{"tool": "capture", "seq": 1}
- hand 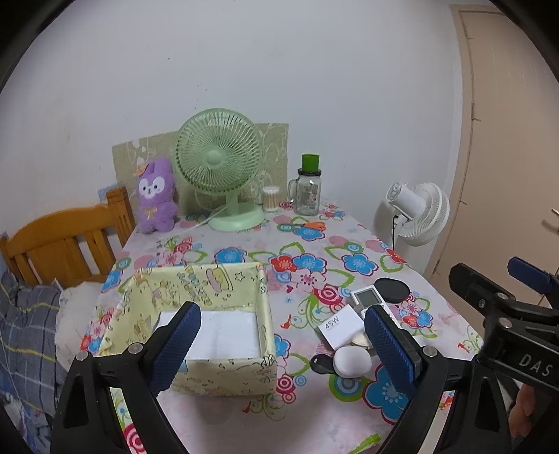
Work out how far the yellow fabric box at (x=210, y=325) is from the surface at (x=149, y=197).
439 millimeters.
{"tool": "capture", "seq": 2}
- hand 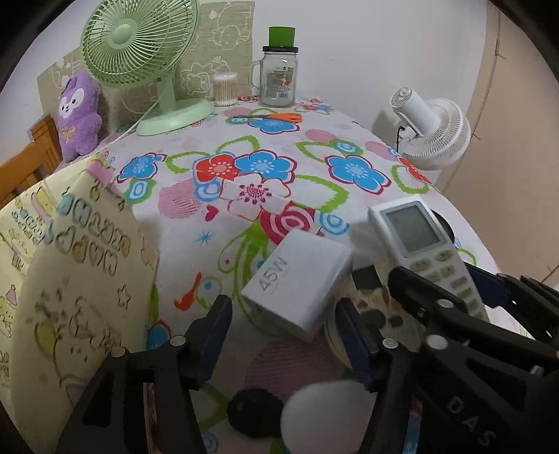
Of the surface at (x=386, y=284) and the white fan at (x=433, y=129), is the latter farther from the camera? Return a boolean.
True
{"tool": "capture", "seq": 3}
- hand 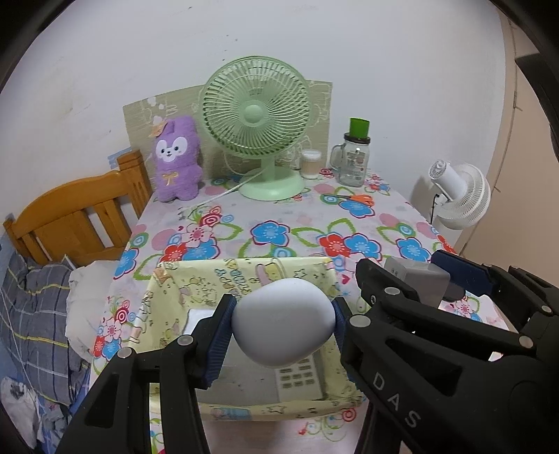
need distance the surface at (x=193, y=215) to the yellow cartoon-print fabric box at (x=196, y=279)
274 millimeters.
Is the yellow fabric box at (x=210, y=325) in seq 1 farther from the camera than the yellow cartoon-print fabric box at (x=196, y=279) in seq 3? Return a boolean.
True
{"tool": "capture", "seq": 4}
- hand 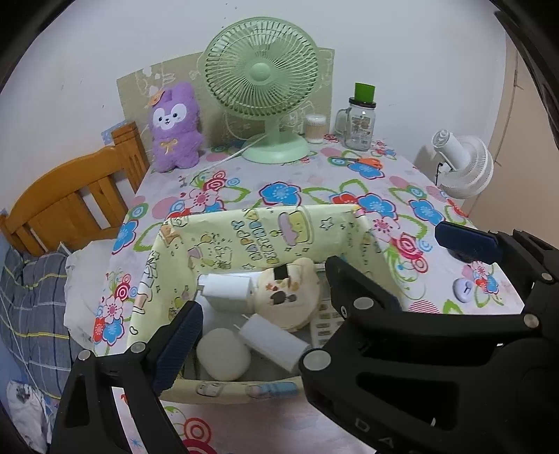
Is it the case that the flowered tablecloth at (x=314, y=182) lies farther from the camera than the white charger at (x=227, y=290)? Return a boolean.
True
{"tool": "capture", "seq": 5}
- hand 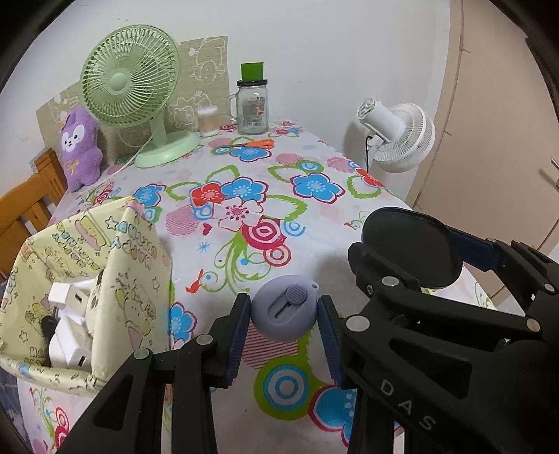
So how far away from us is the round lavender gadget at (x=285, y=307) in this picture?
119 millimeters.
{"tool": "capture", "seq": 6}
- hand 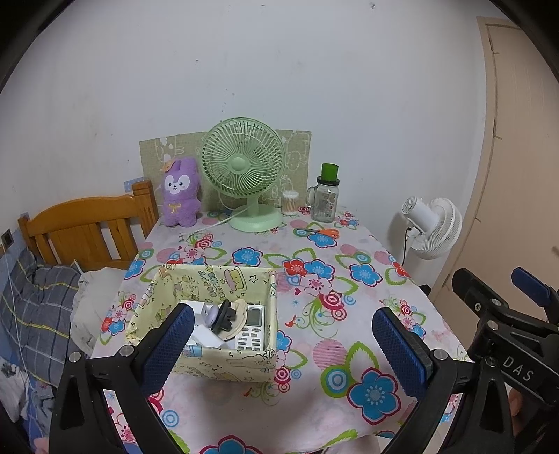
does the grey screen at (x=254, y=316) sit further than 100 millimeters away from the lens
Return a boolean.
True
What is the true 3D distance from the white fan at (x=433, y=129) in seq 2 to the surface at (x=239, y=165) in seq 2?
628 millimeters.
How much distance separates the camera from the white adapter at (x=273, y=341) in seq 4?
160 millimeters.
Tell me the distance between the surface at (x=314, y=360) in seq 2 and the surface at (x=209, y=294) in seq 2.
81 millimeters.
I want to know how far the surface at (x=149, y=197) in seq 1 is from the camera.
528 millimeters.
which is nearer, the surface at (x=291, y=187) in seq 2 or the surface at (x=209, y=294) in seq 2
The surface at (x=209, y=294) in seq 2.
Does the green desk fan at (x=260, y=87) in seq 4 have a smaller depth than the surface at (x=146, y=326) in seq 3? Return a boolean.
False
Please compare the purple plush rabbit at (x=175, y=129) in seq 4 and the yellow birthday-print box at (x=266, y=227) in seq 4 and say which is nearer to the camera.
The yellow birthday-print box.
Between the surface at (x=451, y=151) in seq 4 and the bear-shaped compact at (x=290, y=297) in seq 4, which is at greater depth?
The surface at (x=451, y=151) in seq 4.
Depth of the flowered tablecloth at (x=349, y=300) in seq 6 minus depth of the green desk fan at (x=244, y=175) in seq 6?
-88 millimeters.
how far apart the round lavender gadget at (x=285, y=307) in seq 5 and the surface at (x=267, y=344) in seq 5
73 millimeters.
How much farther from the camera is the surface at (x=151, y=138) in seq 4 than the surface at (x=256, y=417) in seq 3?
359 millimeters.
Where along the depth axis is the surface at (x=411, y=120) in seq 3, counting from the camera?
579 millimeters.
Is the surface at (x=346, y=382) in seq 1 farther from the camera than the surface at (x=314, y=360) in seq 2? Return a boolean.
True
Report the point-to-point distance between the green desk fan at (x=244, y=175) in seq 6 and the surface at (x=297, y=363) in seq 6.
421 millimeters.
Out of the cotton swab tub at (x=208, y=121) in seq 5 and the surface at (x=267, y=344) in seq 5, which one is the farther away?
The cotton swab tub at (x=208, y=121) in seq 5.
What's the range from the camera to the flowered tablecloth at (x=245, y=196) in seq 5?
306 millimeters.
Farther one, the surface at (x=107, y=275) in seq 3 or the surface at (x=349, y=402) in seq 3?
The surface at (x=107, y=275) in seq 3.
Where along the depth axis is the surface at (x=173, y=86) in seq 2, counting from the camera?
304 millimeters.
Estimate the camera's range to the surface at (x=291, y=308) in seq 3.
103 millimeters.
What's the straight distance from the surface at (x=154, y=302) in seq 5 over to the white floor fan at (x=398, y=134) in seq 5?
784 millimeters.
